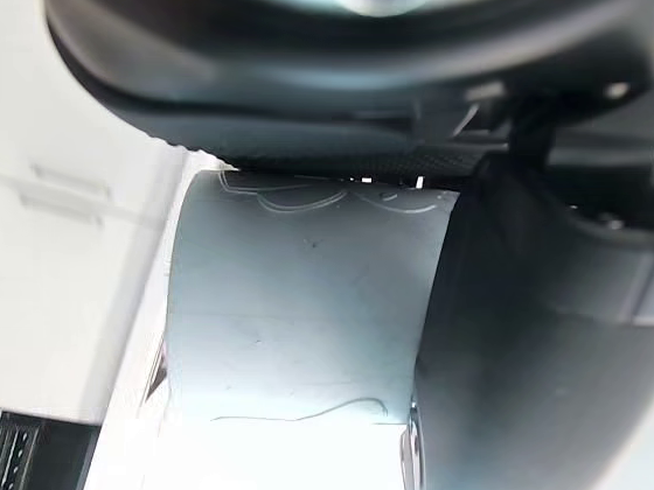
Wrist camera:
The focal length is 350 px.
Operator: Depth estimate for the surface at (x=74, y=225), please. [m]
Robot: Somewhere near 0.697m.
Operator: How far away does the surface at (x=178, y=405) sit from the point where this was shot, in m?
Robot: Looks like 0.077m.
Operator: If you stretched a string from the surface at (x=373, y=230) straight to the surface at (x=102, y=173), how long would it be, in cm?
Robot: The distance is about 78.5cm.
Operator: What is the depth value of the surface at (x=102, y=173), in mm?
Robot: About 714mm.
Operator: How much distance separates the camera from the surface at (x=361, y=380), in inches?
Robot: The depth is 3.0in.
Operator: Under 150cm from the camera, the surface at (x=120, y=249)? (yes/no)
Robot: Yes
